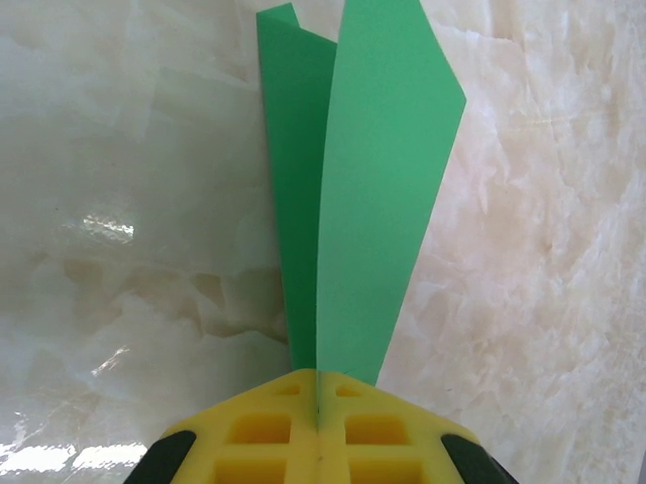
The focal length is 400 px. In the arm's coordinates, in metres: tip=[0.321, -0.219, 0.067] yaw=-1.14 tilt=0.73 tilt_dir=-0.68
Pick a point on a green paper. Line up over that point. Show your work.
Green paper: pixel (297, 57)
Spot straight below the gripper: (221, 326)
Offset right in the image ≈ 0.027 m
Offset up in the image ≈ 0.090 m
Image right, in the arm's axes = (cos(yaw), sin(yaw)) = (cos(-1.14), sin(-1.14)) = (0.418, -0.909)
Image up, in the arm's axes = (-sin(yaw), cos(yaw)) = (0.909, 0.418)
Move = offset right × image right + offset up × image up = 0.027 × (0.418, -0.909) + 0.090 × (0.909, 0.418) = (0.093, 0.013) m
Goal = tip + move = (0.321, -0.219) + (0.093, 0.013) = (0.414, -0.206) m
Distance to move = √(0.093² + 0.013²) = 0.094 m
Lined up to begin with (within 0.02 m)? 0.094 ≥ 0.02, so no
